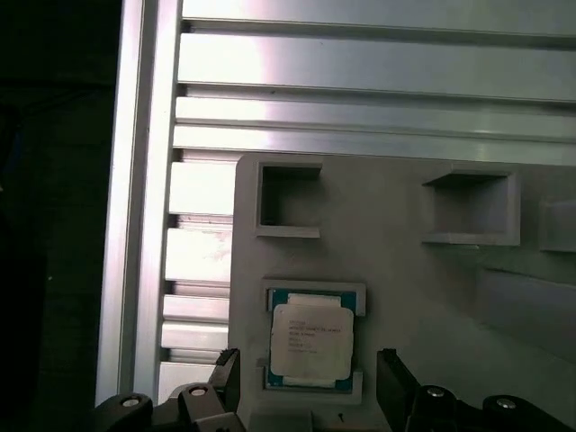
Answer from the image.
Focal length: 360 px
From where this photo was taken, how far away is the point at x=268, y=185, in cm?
20.0 centimetres, roughly.
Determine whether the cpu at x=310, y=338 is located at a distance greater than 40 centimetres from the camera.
No.
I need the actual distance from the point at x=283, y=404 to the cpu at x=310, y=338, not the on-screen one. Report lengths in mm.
The distance is about 47 millimetres.
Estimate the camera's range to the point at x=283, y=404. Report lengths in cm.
Depth: 20.2 centimetres.
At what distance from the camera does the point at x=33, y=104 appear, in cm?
The depth is 105.1 centimetres.
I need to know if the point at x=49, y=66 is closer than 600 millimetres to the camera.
No.
